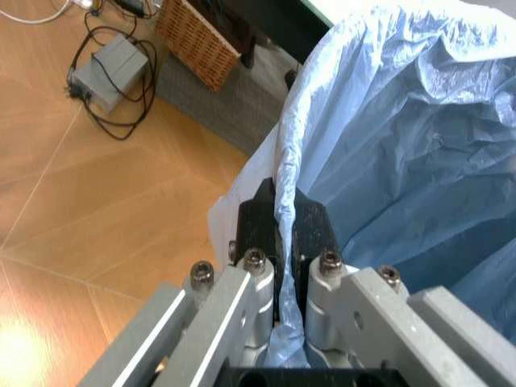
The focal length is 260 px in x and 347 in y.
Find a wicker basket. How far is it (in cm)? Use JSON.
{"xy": [192, 39], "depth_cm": 93.9}
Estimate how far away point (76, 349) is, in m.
0.63
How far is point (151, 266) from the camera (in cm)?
79.5
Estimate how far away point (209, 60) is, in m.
0.98
